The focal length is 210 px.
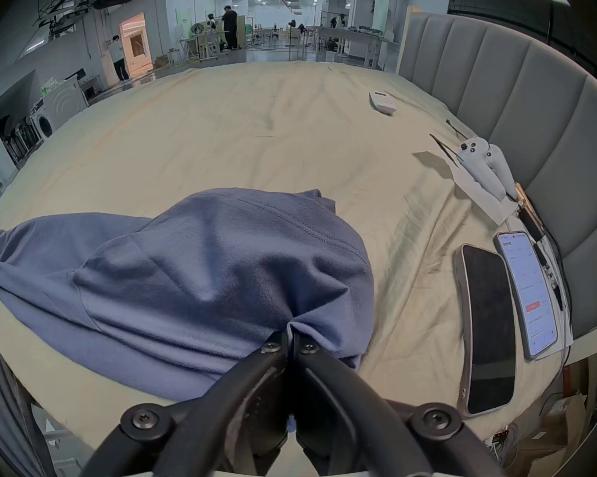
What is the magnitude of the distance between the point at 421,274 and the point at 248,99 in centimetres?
42.1

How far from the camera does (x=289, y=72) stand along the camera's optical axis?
0.52 metres

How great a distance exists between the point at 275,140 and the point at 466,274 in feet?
0.89

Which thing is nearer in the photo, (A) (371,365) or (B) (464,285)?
(A) (371,365)

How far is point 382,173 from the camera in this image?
0.753 feet

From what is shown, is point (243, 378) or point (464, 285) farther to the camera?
point (464, 285)

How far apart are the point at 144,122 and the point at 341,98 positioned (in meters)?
0.42

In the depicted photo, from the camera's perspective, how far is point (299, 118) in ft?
0.99

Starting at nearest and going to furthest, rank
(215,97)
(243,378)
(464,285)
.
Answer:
(243,378) < (464,285) < (215,97)

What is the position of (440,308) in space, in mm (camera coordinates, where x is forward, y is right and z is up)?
(141, 118, -56)

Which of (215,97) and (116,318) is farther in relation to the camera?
(215,97)

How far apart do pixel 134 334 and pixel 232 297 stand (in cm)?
8.4

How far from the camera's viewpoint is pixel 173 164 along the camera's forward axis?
22.5 centimetres

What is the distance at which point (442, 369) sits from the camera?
0.366 ft

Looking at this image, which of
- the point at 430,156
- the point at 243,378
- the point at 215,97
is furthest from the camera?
the point at 215,97

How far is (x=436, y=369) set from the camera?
11.2cm

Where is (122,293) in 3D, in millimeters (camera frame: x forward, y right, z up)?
(108, -122, -38)

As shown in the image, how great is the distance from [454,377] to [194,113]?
516mm

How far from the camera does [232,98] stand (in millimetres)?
359

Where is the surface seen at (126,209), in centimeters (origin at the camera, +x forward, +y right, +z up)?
(18.1, -19.3, 3.5)

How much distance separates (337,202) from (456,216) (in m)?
0.15

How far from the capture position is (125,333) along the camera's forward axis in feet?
0.34

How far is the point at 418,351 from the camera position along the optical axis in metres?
0.12
